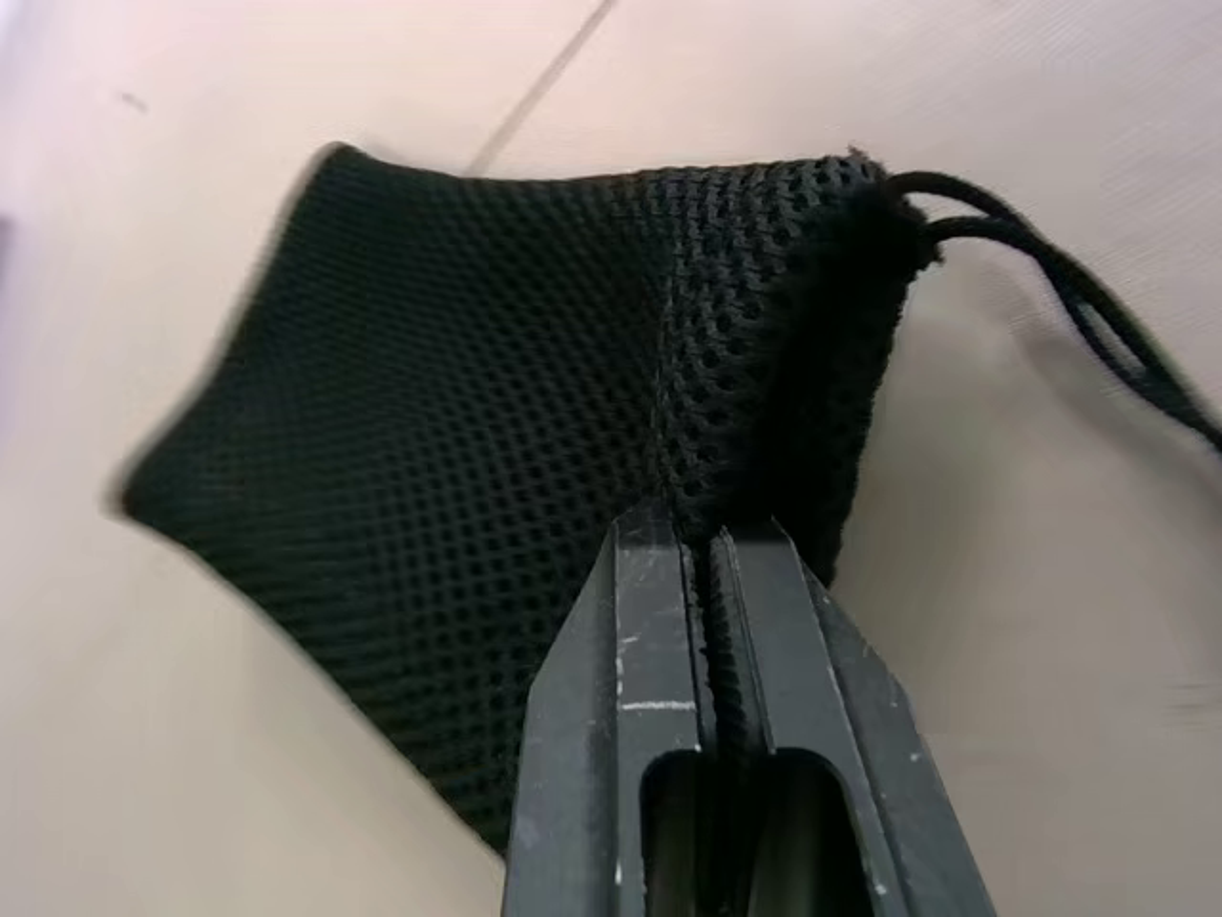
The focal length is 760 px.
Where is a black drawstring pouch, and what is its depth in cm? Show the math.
Pixel: (472, 363)
Opposite edges: (249, 595), (971, 187)
Apparent span = sqrt((971 - 249)^2 + (595 - 187)^2) = 829 px
Physical span: about 12.9 cm
Depth = focal length * physical span / apparent span = 760 * 12.9 / 829 = 11.8 cm
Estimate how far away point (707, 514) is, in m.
0.083
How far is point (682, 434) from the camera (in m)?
0.087
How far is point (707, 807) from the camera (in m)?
0.061
